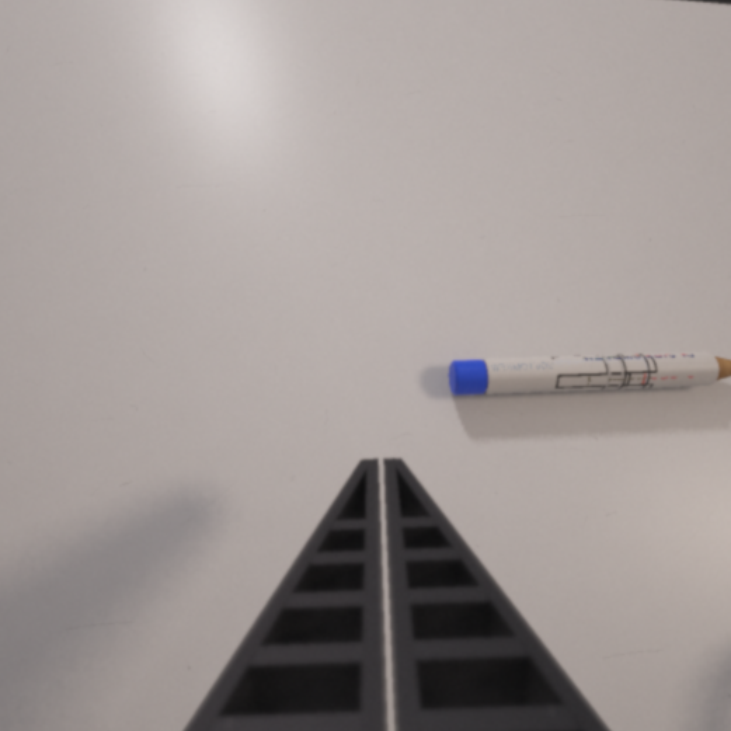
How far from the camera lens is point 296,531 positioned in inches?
6.98

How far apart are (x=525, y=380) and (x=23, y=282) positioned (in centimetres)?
21.5

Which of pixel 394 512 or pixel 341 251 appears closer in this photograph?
pixel 394 512

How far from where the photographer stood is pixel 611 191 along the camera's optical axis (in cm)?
23.4

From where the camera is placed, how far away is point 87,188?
224 millimetres

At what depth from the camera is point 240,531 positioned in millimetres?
177

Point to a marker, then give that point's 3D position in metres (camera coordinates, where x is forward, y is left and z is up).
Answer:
[589, 372], at (0.187, -0.089, -0.003)

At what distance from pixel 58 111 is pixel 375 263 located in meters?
0.179

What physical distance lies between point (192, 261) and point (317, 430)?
0.095m

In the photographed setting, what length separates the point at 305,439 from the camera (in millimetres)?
188

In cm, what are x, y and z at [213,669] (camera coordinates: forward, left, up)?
(16.2, 5.0, -10.2)

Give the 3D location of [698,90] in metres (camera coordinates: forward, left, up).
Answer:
(0.259, -0.186, 0.153)

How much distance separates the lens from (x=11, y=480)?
18.0 centimetres

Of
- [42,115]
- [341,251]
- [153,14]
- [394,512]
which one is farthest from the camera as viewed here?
[153,14]

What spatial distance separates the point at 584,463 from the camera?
18.9cm

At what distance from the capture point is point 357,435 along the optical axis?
7.46 inches

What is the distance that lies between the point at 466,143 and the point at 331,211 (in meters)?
0.080

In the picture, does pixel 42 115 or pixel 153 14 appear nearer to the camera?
pixel 42 115
